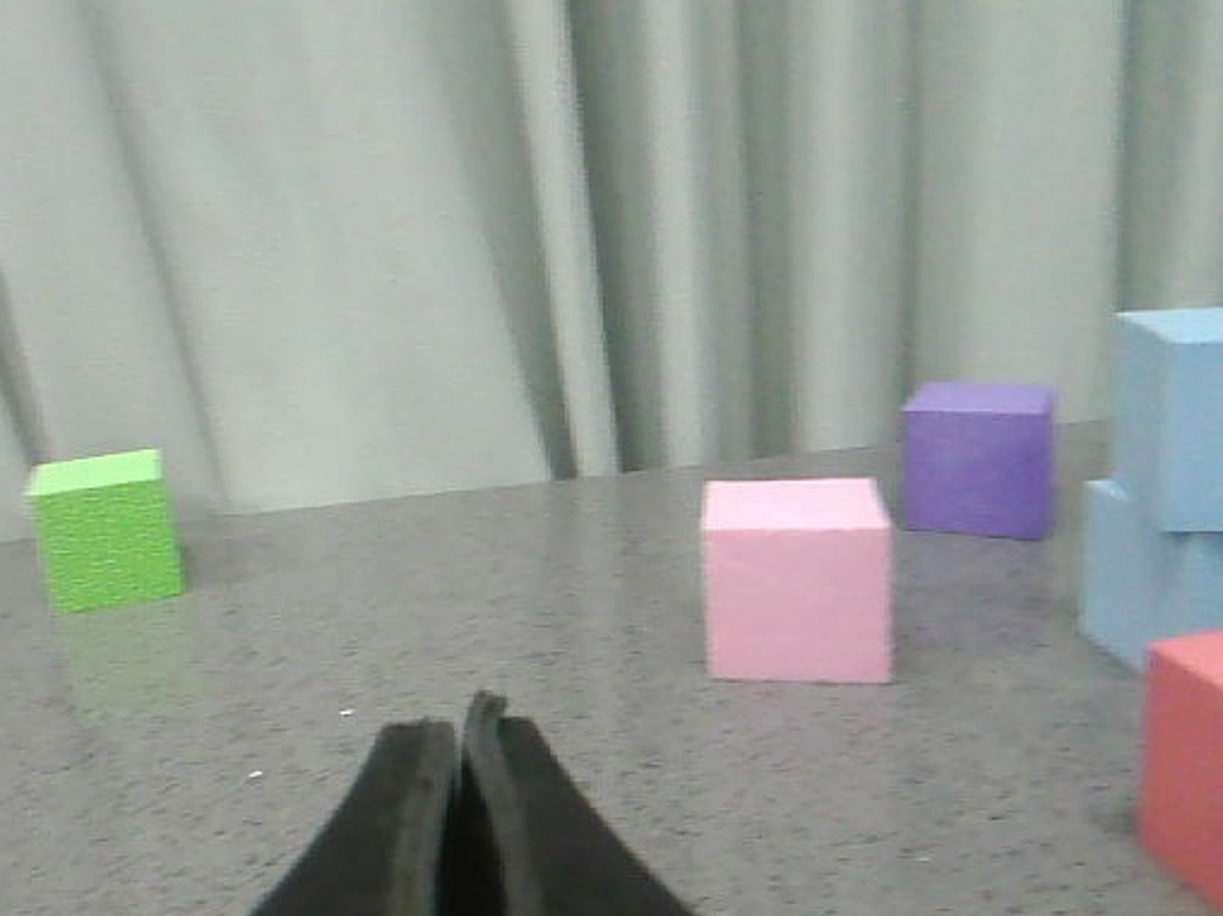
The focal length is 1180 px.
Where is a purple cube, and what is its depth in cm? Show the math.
Position in the image: (974, 438)
Edges: (979, 385), (979, 534)
Span in pixels = 534 - 385 = 149 px
Actual span: about 7.1 cm
Distance = focal length * actual span / span in pixels = 1180 * 7.1 / 149 = 56.2 cm
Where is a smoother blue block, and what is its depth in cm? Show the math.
Position in the image: (1171, 347)
Edges: (1168, 311), (1168, 530)
Span in pixels = 530 - 311 = 219 px
Actual span: about 7.2 cm
Distance = focal length * actual span / span in pixels = 1180 * 7.2 / 219 = 38.8 cm
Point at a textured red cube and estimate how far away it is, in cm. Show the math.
Position in the image: (1183, 732)
Edges: (1180, 638), (1180, 876)
Span in pixels = 876 - 638 = 238 px
Actual span: about 6.1 cm
Distance = focal length * actual span / span in pixels = 1180 * 6.1 / 238 = 30.2 cm
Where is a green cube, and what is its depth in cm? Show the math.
Position in the image: (99, 506)
Edges: (89, 457), (119, 603)
Span in pixels = sqrt((119 - 89)^2 + (603 - 457)^2) = 149 px
Actual span: about 7.5 cm
Distance = focal length * actual span / span in pixels = 1180 * 7.5 / 149 = 59.4 cm
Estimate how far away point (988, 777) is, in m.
0.36
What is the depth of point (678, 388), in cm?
71.9
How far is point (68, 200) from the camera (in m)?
0.62
